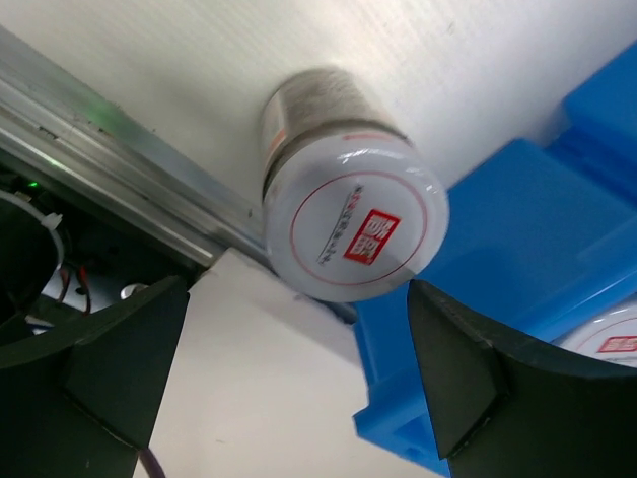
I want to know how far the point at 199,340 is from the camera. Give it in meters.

~0.278 m

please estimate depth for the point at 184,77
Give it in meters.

~0.182 m

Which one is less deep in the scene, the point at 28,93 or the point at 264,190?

The point at 264,190

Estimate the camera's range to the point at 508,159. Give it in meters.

~0.218 m

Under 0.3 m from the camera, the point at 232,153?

Yep

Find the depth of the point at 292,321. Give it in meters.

~0.279 m

